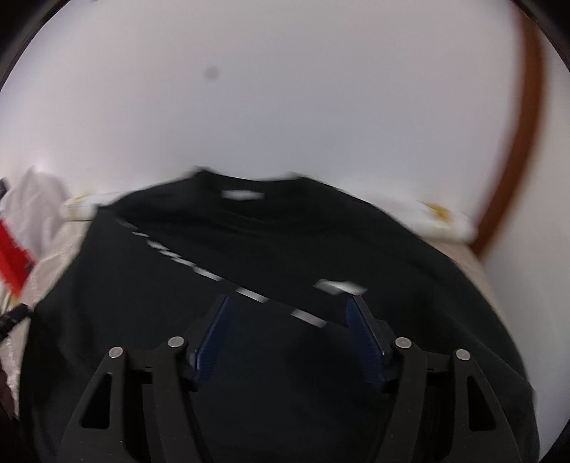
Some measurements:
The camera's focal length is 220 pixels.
Give the 3D distance separating the point at (x=348, y=221) and the point at (x=127, y=320). (in meters) A rough figure will do. 0.33 metres.
What's the z-distance of the point at (x=318, y=199) from the camera (meters)? A rough figure will do. 0.31 metres.
Report the depth value at the point at (x=348, y=221). (in meters) A rough figure will do. 0.32 metres.
